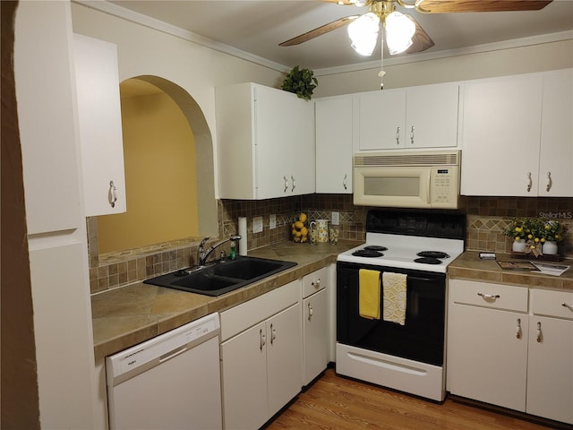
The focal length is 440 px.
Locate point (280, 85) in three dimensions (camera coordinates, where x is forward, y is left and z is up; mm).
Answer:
(3625, 48, 1074)

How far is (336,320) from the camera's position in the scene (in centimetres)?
315

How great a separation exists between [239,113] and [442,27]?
53.8 inches

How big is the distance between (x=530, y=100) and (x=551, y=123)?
19 cm

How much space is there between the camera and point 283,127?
3121 millimetres

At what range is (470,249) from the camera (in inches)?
126

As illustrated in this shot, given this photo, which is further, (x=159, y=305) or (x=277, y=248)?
(x=277, y=248)

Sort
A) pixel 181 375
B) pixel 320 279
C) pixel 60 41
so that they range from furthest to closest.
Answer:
1. pixel 320 279
2. pixel 181 375
3. pixel 60 41

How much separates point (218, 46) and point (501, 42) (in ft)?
6.32

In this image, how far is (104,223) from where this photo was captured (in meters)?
4.75

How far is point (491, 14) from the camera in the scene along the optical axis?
2.45 m

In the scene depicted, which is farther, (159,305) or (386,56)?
(386,56)

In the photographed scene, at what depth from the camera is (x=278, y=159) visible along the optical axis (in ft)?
10.1

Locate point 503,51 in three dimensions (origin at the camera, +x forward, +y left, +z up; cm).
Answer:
(300, -149, 112)

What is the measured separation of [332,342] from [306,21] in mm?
2179

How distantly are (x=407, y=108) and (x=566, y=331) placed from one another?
1689 millimetres

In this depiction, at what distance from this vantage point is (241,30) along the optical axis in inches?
106

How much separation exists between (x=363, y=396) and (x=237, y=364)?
1075mm

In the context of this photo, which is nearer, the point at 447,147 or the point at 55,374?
the point at 55,374

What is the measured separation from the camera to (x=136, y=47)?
2.42 meters

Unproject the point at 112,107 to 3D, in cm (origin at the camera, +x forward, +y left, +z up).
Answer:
(195, 78, 48)

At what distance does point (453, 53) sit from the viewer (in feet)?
10.3

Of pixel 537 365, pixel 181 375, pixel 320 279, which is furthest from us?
pixel 320 279
